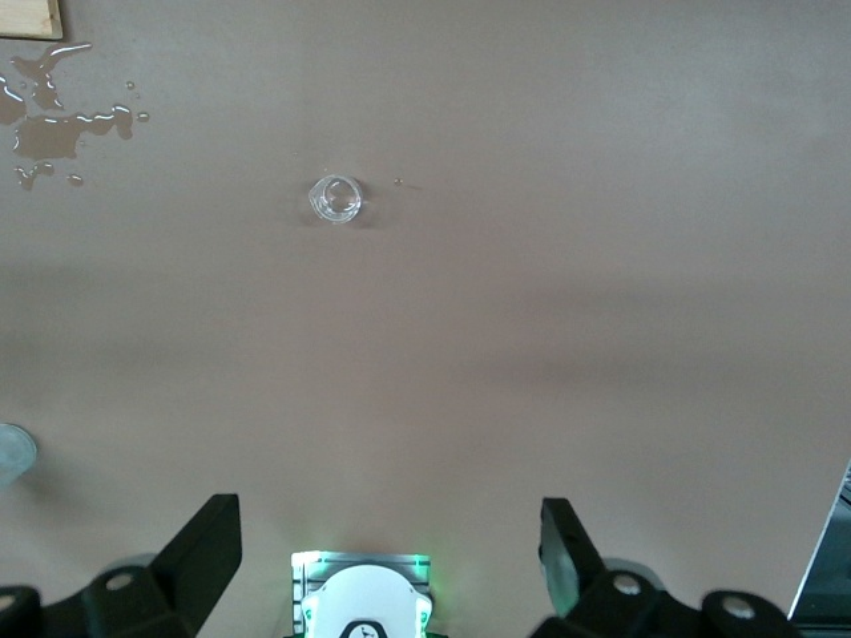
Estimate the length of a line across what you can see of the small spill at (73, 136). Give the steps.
Actual size ≈ 4.1 cm
Edges: (70, 115), (76, 156)
Size in the image = √((76 - 70)² + (156 - 115)²) = 41 px
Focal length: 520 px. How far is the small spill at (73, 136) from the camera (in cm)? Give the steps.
Distance from the camera = focal length × actual size / size in the image = 520 × 4.1 / 41 = 52.0 cm
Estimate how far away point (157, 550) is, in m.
0.718
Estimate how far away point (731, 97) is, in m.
0.559
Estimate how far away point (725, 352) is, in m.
0.657
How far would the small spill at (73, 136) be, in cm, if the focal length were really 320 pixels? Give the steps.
Distance from the camera = focal length × actual size / size in the image = 320 × 4.1 / 41 = 32.0 cm
